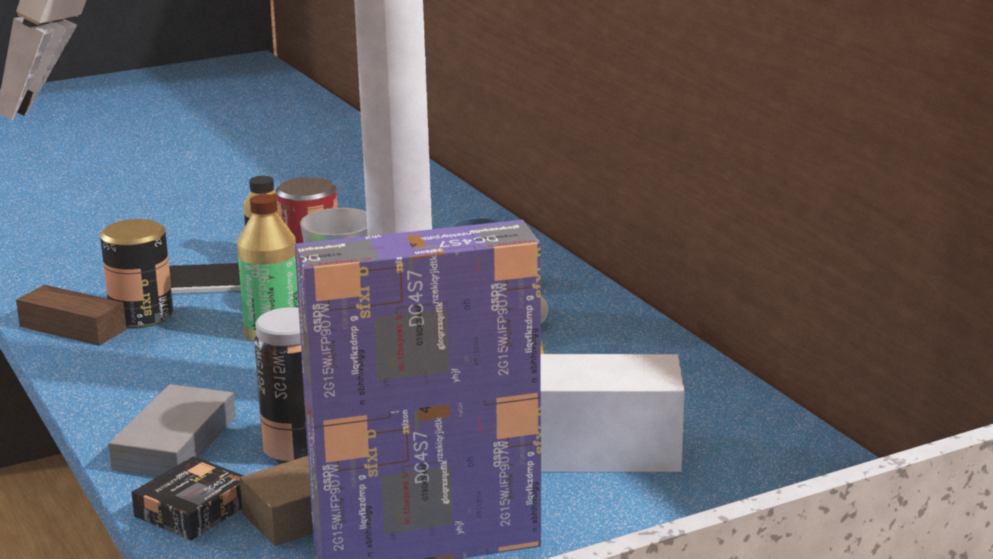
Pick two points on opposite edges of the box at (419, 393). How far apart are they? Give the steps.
Actual span ≈ 20.2 cm
Endpoints: (304, 401), (540, 385)
Span in pixels = √((540 − 304)² + (401 − 385)²) = 237 px
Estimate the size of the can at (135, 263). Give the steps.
Actual span ≈ 12.5 cm
Endpoints: (131, 219), (143, 327)
Span in pixels = √((143 − 131)² + (327 − 219)²) = 109 px
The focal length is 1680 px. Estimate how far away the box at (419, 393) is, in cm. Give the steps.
Depth = focal length × actual span / span in pixels = 1680 × 20.2 / 237 = 143.2 cm
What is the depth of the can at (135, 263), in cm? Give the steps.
Depth = focal length × actual span / span in pixels = 1680 × 12.5 / 109 = 192.7 cm
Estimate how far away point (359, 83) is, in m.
1.621
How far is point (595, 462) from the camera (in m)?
1.622
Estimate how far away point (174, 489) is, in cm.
155.2
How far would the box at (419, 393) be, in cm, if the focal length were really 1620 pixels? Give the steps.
Depth = focal length × actual span / span in pixels = 1620 × 20.2 / 237 = 138.1 cm
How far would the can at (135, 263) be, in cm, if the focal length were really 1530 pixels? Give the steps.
Depth = focal length × actual span / span in pixels = 1530 × 12.5 / 109 = 175.5 cm
